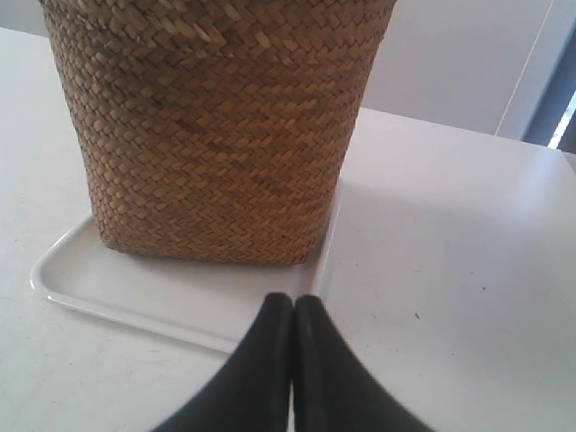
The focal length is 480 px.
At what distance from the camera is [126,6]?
237 mm

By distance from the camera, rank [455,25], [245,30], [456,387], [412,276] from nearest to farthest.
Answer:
[245,30] → [456,387] → [412,276] → [455,25]

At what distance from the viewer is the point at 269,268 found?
1.299 feet

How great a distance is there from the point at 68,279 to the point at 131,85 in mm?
165

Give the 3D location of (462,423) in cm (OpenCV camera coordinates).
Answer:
(10.6, 12.6, 30.1)

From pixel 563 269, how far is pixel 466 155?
22.0 centimetres

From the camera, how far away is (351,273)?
15.87 inches

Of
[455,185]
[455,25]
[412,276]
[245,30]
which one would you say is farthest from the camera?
[455,25]

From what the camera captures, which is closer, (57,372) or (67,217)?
(57,372)

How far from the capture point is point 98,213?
0.363 m

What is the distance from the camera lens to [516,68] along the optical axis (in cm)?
88.8

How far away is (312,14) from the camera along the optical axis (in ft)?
0.806

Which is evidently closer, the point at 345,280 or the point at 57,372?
the point at 57,372

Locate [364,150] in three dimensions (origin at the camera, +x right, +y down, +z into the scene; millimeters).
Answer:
(96, -82, 602)

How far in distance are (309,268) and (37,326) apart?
0.654 feet

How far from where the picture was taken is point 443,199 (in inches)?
20.59

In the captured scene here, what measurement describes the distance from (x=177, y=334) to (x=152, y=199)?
9.2cm

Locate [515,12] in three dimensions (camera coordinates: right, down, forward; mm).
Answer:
(398, -357, 844)

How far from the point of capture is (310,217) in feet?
1.197

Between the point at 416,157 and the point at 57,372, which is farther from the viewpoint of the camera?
the point at 416,157

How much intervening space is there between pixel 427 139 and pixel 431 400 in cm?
41.8

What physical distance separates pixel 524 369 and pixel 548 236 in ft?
0.639

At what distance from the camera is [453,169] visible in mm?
587
